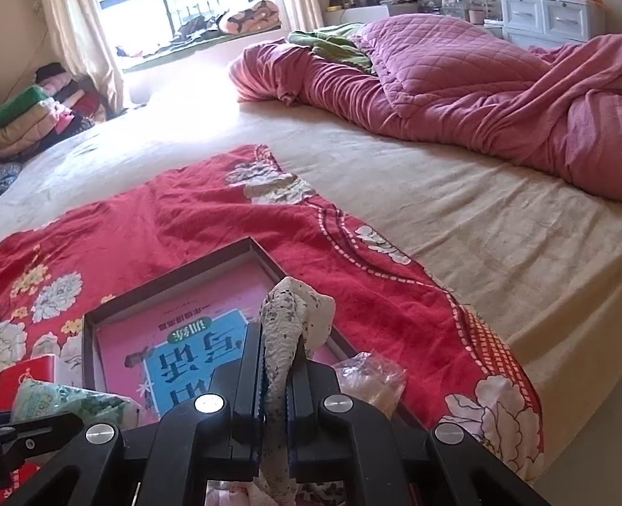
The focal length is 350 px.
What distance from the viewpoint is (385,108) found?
66.5cm

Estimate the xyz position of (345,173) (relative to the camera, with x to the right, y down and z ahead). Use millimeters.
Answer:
(58, -131, 580)

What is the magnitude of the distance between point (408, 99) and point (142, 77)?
259.5cm

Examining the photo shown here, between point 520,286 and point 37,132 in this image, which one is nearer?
point 520,286

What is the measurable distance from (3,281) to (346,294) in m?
0.64

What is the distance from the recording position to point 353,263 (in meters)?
0.38

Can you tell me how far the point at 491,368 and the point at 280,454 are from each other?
0.22 meters

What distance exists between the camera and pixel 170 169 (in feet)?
2.46

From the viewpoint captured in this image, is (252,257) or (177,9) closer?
(252,257)

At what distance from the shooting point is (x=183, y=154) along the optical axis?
809 mm

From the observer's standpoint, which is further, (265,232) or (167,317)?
(265,232)

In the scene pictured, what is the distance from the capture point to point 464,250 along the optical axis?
0.38 metres

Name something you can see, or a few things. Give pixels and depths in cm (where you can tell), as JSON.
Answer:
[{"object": "white floral scrunchie", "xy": [293, 325], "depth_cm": 11.1}, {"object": "crinkled clear bag", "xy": [368, 377]}, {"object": "pink quilt", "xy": [485, 96], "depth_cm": 56.9}]

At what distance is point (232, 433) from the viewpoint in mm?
75

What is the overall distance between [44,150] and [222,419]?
2068 millimetres

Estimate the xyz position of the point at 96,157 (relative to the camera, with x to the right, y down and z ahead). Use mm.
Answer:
(-730, -328, 1022)

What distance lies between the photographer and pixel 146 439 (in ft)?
0.22

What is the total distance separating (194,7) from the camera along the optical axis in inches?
110.89
